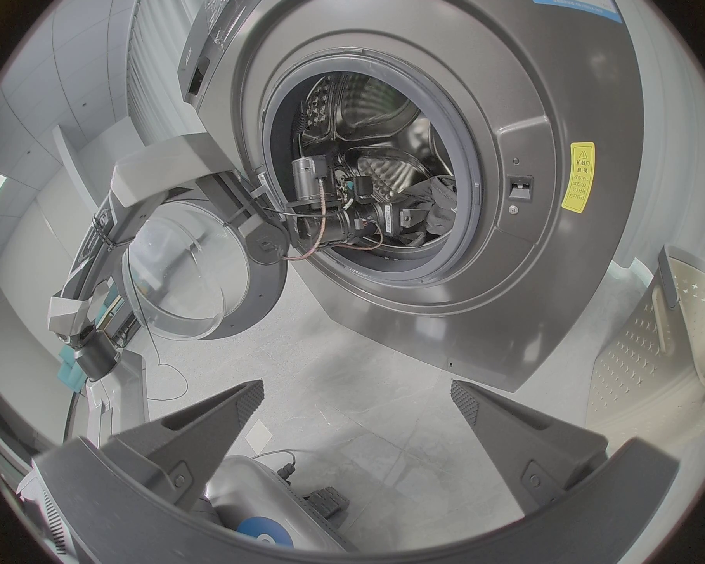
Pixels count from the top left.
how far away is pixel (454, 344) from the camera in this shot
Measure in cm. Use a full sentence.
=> Pixel (454, 344) has a depth from the camera of 34.5 cm.
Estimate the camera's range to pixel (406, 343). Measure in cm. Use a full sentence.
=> From the lens, pixel (406, 343) is about 47.9 cm away.
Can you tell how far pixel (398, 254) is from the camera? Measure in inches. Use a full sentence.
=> In camera coordinates, pixel (398, 254) has a depth of 14.0 in.
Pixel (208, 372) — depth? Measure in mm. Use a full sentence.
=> Looking through the camera, pixel (208, 372) is about 788 mm away.
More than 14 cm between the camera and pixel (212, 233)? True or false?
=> True.
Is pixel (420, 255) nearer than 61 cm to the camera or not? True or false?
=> True.
